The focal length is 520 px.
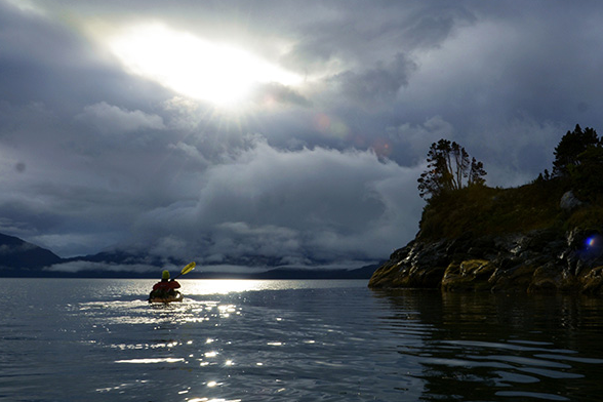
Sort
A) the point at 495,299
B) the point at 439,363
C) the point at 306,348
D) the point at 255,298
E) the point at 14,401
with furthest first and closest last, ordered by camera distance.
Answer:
1. the point at 255,298
2. the point at 495,299
3. the point at 306,348
4. the point at 439,363
5. the point at 14,401

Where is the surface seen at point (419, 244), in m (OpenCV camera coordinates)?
(16.55, 6.12, 71.70)

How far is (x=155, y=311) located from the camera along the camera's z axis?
31542mm

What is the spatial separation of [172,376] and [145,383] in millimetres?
705

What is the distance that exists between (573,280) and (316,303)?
20.2 meters

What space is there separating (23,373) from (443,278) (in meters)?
49.7

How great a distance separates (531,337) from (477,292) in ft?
107

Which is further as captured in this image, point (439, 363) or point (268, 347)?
point (268, 347)

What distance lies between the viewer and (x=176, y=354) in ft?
44.8

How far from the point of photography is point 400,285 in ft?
216

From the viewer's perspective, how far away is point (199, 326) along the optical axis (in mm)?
21335

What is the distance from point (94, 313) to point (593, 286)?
1305 inches

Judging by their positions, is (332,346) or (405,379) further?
(332,346)

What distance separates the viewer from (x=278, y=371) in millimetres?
10791

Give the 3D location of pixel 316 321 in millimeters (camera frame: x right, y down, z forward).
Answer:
(685, 5378, 23120)

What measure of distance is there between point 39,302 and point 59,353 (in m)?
36.5

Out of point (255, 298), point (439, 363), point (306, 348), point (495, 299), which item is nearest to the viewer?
point (439, 363)

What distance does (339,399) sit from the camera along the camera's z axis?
27.0 ft

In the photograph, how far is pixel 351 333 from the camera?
17682mm

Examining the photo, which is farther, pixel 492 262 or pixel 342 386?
pixel 492 262

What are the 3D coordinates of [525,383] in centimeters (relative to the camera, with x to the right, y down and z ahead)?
(396, 322, 906)

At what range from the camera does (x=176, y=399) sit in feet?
27.9

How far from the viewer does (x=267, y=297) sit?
5207 centimetres
